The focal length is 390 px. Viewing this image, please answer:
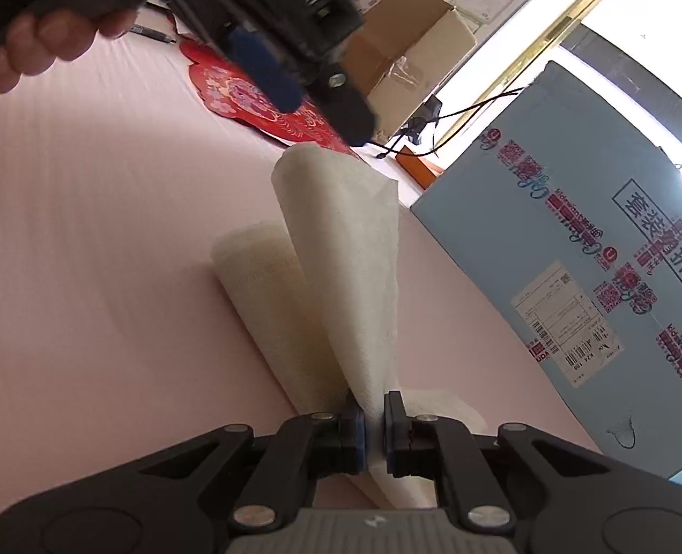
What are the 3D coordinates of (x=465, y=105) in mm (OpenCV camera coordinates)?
(699, -1006, 2101)

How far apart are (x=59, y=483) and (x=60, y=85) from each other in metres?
0.259

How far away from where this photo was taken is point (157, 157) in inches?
8.87

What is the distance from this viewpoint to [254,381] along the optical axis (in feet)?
0.511

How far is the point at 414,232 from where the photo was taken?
0.451 meters

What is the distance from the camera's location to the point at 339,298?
115 mm

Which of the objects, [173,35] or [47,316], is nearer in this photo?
[47,316]

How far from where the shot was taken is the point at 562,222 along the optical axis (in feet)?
1.313

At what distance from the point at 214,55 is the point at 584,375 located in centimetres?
61.7

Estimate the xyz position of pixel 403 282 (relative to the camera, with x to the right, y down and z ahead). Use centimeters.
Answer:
(5.1, 0.5, 32.7)

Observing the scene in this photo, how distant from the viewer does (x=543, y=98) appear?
408mm

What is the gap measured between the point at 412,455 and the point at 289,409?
0.073m

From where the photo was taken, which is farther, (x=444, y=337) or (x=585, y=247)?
(x=585, y=247)

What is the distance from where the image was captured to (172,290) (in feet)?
0.529

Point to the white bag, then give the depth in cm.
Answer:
[350, 287], 11.5 cm

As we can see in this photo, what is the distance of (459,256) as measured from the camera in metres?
0.475

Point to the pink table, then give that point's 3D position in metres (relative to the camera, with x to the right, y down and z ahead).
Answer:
(77, 245), at (-0.111, -0.015, 0.141)

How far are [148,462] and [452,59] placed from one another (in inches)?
29.46

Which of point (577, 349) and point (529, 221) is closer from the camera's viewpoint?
point (577, 349)
